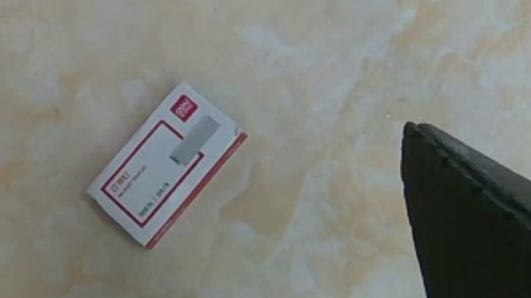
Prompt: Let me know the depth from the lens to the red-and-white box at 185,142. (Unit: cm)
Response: 31.9

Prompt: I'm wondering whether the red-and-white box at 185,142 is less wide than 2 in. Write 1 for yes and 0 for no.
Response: 1

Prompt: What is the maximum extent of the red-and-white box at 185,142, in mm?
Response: 68

